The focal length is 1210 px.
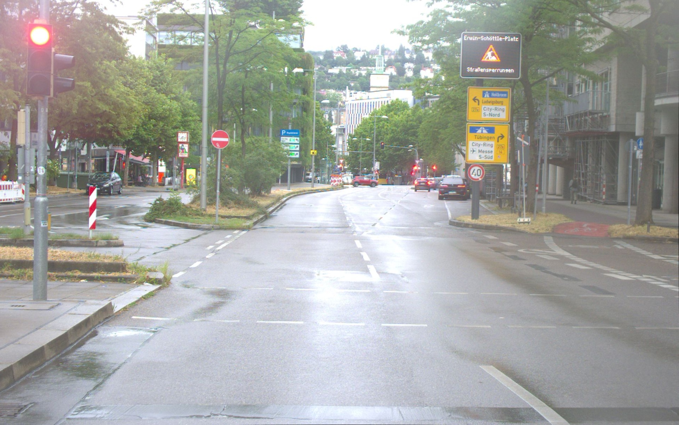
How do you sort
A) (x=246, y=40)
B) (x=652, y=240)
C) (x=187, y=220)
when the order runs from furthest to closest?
1. (x=246, y=40)
2. (x=187, y=220)
3. (x=652, y=240)

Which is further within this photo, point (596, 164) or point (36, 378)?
point (596, 164)

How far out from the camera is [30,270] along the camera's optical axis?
17.7m

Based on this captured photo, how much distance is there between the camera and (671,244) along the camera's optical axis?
3291cm

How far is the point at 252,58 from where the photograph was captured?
53.0 metres

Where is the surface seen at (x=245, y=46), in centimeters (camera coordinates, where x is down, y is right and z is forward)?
(-688, -394, 5208)

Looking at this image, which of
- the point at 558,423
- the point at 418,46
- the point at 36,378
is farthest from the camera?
the point at 418,46

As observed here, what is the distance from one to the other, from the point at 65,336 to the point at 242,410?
3407 millimetres

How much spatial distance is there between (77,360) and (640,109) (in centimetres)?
5943

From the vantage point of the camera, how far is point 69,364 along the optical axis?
10654 millimetres

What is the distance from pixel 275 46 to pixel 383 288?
1289 inches

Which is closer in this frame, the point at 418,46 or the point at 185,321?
the point at 185,321

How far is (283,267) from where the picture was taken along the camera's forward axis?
22.2 metres

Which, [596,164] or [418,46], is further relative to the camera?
[596,164]

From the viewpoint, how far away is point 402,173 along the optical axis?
43.0 meters

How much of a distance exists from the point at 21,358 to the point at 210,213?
1315 inches

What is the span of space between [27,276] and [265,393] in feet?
30.8

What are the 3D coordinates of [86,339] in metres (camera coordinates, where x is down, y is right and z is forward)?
(1.25, -2.40, 11.61)

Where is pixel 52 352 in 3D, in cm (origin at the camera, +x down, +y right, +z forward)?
(121, -241, 1024)

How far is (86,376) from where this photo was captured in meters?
9.78

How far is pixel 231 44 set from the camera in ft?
167

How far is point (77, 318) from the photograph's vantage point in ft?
40.1

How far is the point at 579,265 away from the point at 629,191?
44235 mm
